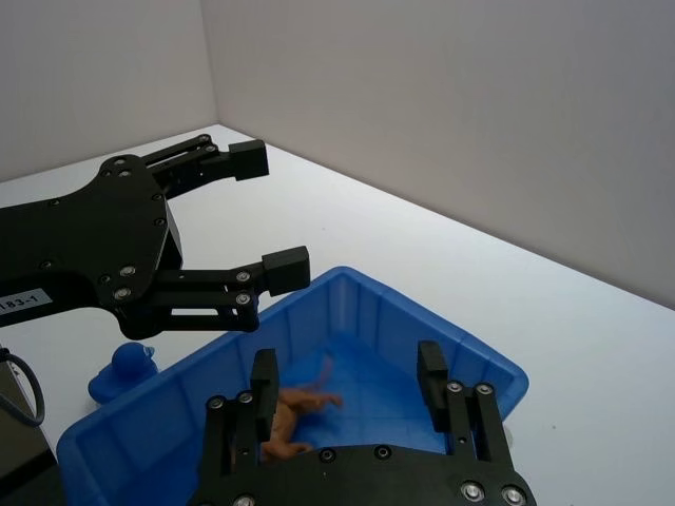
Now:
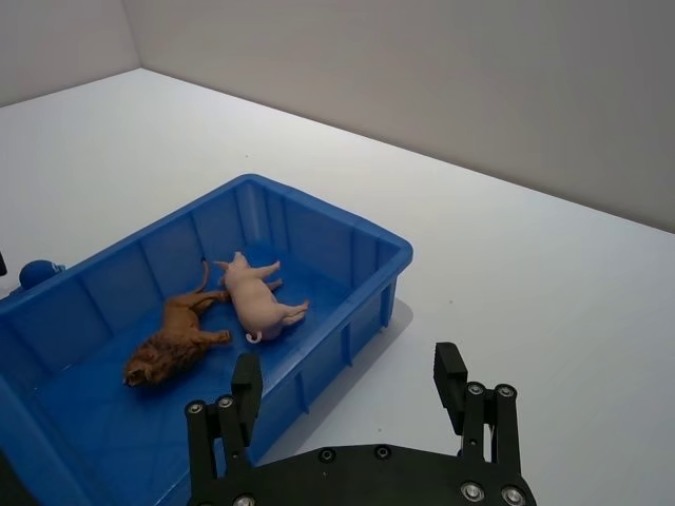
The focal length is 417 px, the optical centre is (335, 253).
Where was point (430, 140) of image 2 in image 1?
[514, 228]
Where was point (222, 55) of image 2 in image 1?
[300, 121]
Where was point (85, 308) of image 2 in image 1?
[178, 406]
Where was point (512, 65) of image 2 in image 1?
[616, 167]
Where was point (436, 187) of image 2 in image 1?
[522, 281]
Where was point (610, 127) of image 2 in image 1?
out of view
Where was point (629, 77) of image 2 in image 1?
out of view
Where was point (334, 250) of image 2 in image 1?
hidden
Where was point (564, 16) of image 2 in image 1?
out of view
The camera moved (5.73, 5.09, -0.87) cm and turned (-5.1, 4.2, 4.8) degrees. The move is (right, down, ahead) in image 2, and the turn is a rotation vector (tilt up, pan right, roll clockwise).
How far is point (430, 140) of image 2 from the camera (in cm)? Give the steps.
Match in image 1: (514, 228)
Lens distortion: small
With the camera's turn undone = (514, 228) rotated by (5.1, -4.2, -4.8) degrees = (476, 178)
Disparity in x = 476 - 430 = 46 px
Pixels from centre = 476 - 335 = 141 px
Depth = (focal length * move right - pixels from centre * move ahead) / disparity = (417 * 5.73 - 141 * (-0.87)) / 46 = (2389.41 - (-122.67)) / 46 = 2512.08 / 46 = 54.6 cm
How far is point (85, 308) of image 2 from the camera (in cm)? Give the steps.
Match in image 1: (178, 406)
Lens distortion: small
With the camera's turn undone = (178, 406) rotated by (5.1, -4.2, -4.8) degrees = (159, 383)
Disparity in y = 383 - 308 = 75 px
Pixels from centre = 383 - 253 = 130 px
Depth = (focal length * move down - pixels from centre * move ahead) / disparity = (417 * 5.09 - 130 * (-0.87)) / 75 = (2122.53 - (-113.1)) / 75 = 2235.63 / 75 = 29.8 cm
